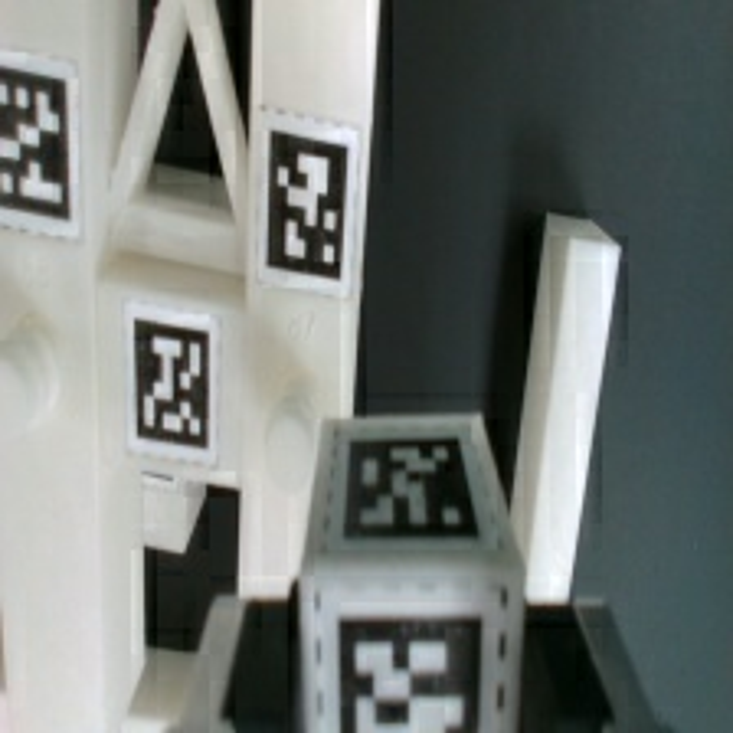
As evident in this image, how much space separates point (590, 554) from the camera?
26.7cm

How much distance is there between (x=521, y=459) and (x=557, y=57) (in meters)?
0.103

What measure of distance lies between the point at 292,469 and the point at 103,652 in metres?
0.075

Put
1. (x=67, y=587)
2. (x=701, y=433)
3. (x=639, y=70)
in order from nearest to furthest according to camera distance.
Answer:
(x=67, y=587)
(x=639, y=70)
(x=701, y=433)

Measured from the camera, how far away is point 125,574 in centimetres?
16.9

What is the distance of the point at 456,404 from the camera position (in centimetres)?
25.0

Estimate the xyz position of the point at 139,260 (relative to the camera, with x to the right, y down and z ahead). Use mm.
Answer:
(-62, -15, 139)

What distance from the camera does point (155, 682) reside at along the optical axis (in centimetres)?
26.1

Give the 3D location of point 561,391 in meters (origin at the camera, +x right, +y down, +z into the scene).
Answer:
(0.079, 0.007, 0.217)

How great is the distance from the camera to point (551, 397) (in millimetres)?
218

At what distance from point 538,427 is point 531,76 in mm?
86

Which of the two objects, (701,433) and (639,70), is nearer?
(639,70)

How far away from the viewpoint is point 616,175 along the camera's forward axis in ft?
0.758

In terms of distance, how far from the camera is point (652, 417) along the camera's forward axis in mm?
253

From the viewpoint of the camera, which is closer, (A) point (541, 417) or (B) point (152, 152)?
(B) point (152, 152)

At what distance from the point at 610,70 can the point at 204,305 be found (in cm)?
18.1

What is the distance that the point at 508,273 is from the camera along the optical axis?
23.9 cm

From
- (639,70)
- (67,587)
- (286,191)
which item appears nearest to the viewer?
(286,191)

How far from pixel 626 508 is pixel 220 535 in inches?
8.09

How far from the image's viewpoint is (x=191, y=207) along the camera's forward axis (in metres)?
0.140

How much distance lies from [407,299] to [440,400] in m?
0.033

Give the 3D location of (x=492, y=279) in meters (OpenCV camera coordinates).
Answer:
(0.056, -0.021, 0.239)

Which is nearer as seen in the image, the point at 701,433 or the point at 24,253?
the point at 24,253
